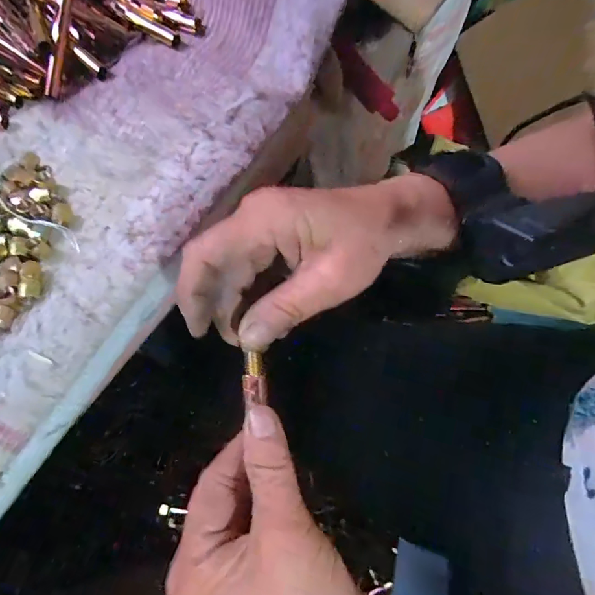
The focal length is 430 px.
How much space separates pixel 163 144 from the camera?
0.991 ft

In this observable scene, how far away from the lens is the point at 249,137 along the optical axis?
309 millimetres

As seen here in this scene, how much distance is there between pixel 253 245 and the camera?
0.198m

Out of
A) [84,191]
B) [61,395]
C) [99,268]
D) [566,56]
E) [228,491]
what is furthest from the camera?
[566,56]

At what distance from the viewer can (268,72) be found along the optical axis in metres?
0.344

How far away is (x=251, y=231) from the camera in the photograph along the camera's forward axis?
0.635 ft

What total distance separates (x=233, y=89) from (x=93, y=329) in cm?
22.0

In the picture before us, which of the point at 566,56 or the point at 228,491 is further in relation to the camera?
the point at 566,56

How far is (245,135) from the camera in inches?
12.13

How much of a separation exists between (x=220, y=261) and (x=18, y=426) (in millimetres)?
135

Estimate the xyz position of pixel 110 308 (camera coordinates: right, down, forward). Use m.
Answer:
(-0.108, 0.006, 0.233)

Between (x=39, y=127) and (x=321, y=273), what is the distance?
267mm

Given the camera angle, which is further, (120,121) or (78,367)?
(120,121)

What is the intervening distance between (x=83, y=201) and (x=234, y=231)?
5.95 inches

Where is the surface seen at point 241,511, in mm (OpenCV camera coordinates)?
(-27, 95, 193)

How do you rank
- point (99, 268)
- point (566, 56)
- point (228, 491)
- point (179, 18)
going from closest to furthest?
1. point (228, 491)
2. point (99, 268)
3. point (179, 18)
4. point (566, 56)

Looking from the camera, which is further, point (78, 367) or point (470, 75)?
point (470, 75)

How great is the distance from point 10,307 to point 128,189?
0.108 meters

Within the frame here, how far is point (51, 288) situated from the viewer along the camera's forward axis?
0.782 feet

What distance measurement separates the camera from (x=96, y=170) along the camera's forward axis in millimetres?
291

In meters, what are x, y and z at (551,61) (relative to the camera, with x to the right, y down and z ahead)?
(0.545, -0.520, 0.994)

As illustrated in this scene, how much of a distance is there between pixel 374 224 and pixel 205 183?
0.130 m

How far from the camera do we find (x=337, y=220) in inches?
7.96
